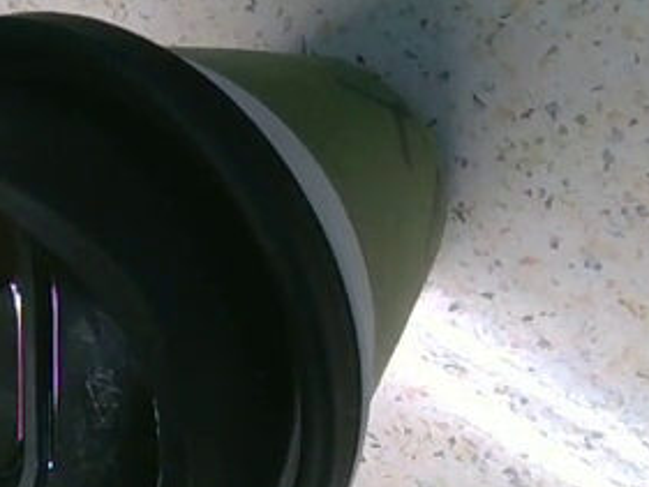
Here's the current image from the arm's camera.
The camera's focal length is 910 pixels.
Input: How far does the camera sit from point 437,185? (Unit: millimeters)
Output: approx. 202mm
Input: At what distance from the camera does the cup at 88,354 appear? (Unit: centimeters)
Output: approx. 9.9cm
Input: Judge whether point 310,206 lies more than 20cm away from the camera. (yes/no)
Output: no
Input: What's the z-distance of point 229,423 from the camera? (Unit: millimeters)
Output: approx. 96mm
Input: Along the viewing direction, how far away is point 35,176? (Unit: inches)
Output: approx. 3.6in
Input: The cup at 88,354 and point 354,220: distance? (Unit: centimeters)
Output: approx. 3.7cm
